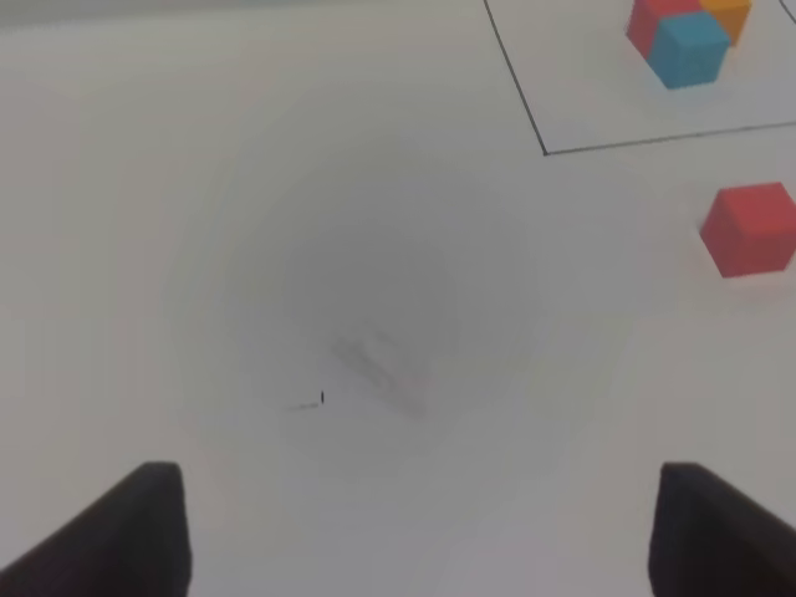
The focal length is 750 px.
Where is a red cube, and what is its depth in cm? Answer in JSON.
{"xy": [749, 228], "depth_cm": 42.9}
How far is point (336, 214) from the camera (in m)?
0.495
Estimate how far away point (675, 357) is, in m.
0.416
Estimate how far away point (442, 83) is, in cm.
58.1
